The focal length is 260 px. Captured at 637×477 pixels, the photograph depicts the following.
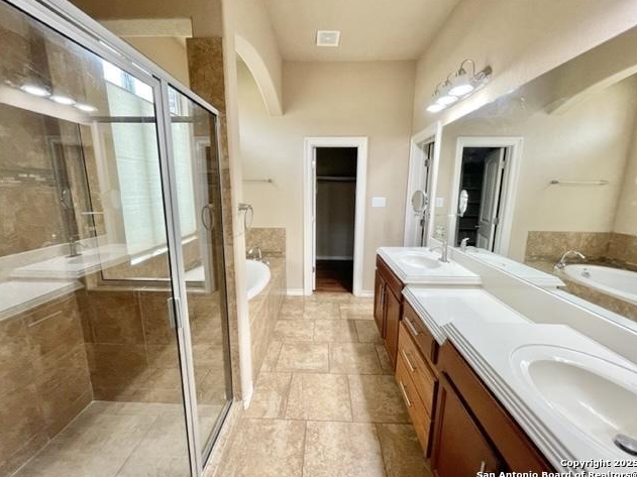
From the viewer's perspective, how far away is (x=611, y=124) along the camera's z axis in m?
1.04

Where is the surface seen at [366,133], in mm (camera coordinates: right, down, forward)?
(587, -1276, 3188)

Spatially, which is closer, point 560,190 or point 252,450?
point 560,190

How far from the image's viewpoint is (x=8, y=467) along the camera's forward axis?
1302mm

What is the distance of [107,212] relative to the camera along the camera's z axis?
1.73 meters

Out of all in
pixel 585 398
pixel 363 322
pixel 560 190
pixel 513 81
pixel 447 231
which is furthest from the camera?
pixel 363 322

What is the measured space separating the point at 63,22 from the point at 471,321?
1726 millimetres

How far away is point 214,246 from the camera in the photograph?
1.66 metres

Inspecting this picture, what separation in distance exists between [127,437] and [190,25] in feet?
7.72

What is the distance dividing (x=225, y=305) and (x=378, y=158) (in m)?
2.50

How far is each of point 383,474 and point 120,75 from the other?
2.34m

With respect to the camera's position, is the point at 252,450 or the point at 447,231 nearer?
the point at 252,450

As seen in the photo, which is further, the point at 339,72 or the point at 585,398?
the point at 339,72

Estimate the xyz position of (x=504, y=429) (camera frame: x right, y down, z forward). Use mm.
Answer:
(519, 533, 732)

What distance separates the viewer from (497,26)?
1.61 metres

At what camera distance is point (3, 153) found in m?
1.28

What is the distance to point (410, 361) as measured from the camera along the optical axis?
159 centimetres

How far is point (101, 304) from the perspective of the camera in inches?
67.1

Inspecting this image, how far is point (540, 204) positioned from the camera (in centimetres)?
134

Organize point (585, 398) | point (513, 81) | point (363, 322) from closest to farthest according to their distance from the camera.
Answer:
1. point (585, 398)
2. point (513, 81)
3. point (363, 322)

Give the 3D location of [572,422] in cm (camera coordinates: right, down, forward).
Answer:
(67, 48, 69)

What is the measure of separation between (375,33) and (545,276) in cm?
253

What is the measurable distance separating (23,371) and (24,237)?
2.33ft
